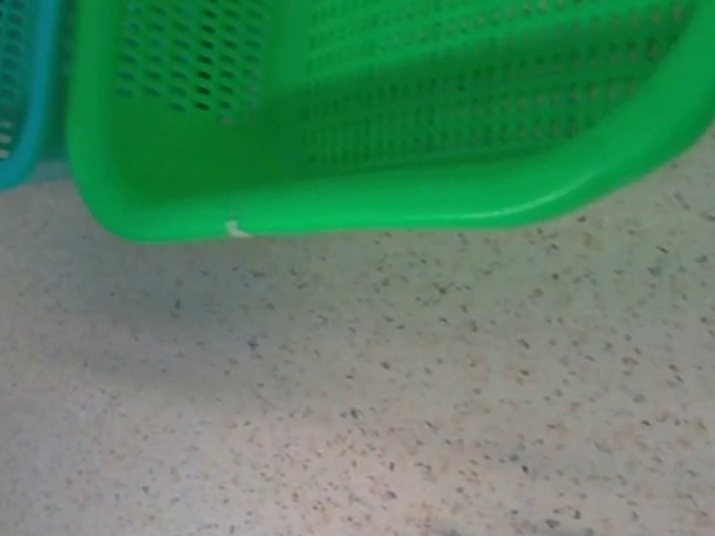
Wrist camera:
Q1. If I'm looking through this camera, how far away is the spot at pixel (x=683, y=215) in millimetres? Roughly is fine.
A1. 248

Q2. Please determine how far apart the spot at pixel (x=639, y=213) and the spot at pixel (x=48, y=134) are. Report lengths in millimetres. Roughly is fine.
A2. 231

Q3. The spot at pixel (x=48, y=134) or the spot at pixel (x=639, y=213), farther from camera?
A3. spot at pixel (x=48, y=134)

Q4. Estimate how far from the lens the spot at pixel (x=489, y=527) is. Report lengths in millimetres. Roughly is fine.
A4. 274

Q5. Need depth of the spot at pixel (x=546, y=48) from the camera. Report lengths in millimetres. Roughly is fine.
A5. 283

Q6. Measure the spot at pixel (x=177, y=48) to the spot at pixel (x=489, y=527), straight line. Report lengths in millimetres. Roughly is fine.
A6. 240

